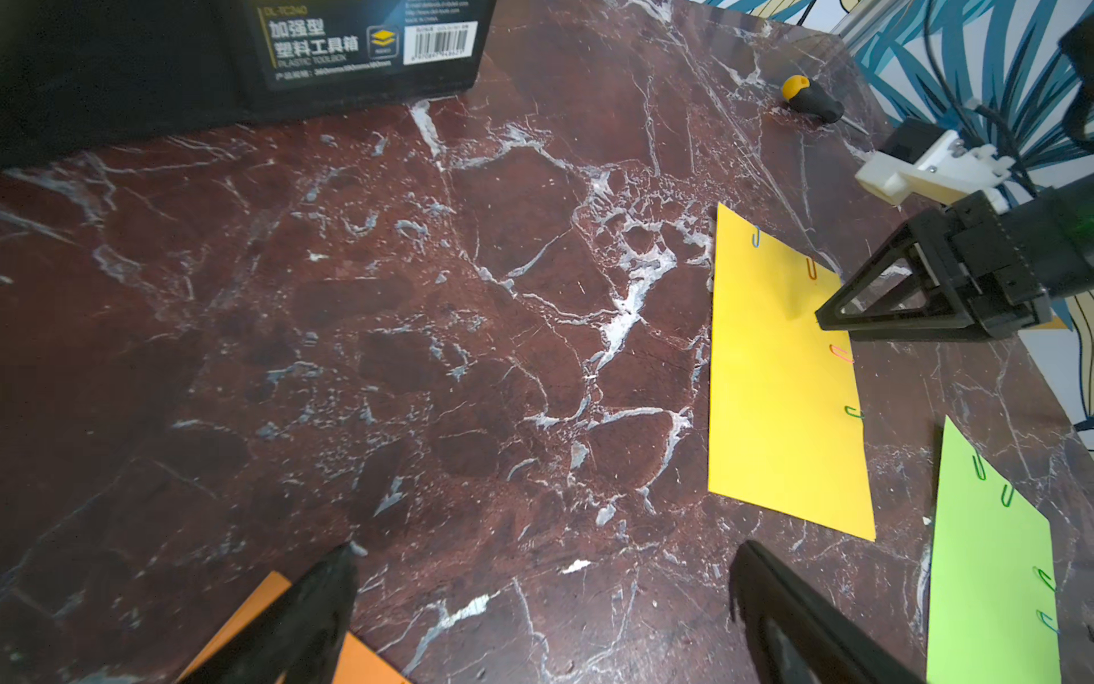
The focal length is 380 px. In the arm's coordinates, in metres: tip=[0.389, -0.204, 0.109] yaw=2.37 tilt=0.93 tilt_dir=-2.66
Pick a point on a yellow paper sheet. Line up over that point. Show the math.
Yellow paper sheet: pixel (788, 457)
Where the gripper would land: (466, 537)
Offset right in the picture ≈ 0.216 m
Offset up in the picture ≈ 0.042 m
Picture right, in the arm's axes = (cos(yaw), sin(yaw)) = (cos(2.37), sin(2.37)) = (-0.717, 0.697)
Picture up, in the arm's axes = (-sin(yaw), cos(yaw)) = (-0.697, -0.717)
Move = offset right × picture right + offset up × picture up = 0.216 × (-0.717, 0.697) + 0.042 × (-0.697, -0.717) = (-0.184, 0.120) m
Target = tip + move = (0.389, -0.204) + (-0.184, 0.120) = (0.205, -0.084) m
Distance to move = √((-0.184)² + 0.120²) = 0.220 m
Lined up to begin with (within 0.02 m)? 0.220 ≥ 0.02, so no
